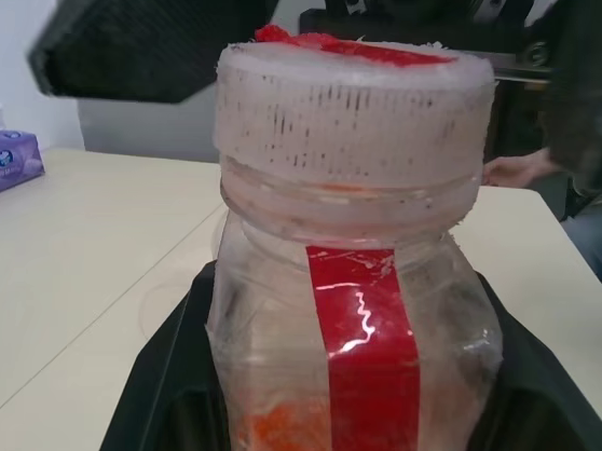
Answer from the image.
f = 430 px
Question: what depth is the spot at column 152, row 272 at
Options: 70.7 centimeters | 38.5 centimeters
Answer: 38.5 centimeters

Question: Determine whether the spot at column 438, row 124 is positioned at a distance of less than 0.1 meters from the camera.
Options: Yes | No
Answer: Yes

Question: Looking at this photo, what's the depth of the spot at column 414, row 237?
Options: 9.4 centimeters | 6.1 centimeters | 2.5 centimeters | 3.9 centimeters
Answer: 6.1 centimeters

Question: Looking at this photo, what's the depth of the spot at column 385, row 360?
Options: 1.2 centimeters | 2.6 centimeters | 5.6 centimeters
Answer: 5.6 centimeters

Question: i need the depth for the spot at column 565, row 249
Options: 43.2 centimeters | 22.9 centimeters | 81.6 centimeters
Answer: 43.2 centimeters

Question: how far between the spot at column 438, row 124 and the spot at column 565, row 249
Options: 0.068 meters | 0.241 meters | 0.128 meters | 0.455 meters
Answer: 0.455 meters

